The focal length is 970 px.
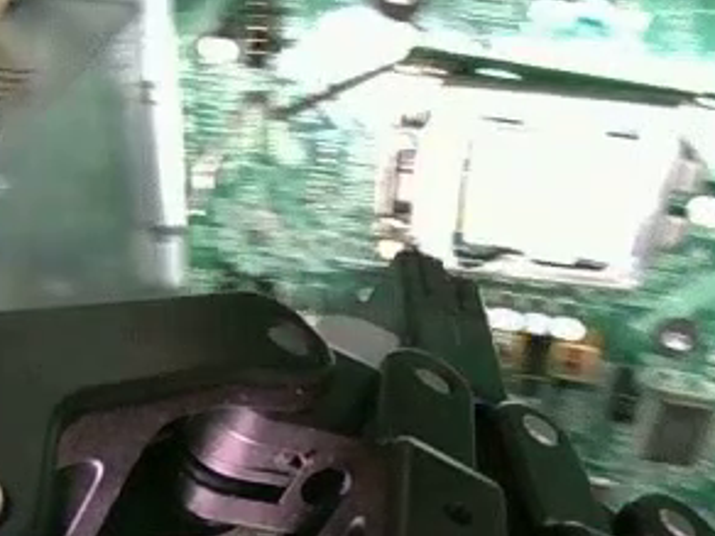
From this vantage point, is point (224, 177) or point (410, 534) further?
point (224, 177)

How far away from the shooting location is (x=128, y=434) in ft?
0.31

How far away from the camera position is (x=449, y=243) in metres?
0.22

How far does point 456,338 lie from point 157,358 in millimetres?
55

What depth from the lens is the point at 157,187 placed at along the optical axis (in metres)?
0.24

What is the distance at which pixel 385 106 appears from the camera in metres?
0.21

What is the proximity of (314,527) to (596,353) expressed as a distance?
0.13 metres

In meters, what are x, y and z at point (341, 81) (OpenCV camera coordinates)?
(-0.003, -0.039, 0.212)

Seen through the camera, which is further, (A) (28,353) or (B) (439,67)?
(B) (439,67)

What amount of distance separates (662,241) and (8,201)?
0.14 meters

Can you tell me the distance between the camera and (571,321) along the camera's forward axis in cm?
22.8

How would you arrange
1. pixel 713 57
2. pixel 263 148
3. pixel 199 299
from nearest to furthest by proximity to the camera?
pixel 199 299 < pixel 713 57 < pixel 263 148

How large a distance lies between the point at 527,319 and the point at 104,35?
4.43 inches

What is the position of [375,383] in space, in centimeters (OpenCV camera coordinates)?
(0.2, 1.5, 12.1)

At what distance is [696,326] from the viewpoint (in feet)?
0.75

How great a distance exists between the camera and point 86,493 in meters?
0.09

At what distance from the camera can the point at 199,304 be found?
11.0 centimetres

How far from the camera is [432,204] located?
219 millimetres

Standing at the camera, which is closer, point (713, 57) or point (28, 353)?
point (28, 353)

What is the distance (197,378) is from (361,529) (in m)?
0.02

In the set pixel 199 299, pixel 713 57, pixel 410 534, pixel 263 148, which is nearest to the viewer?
pixel 410 534

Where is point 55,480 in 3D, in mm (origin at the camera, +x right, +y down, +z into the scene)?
(-24, 17, 77)
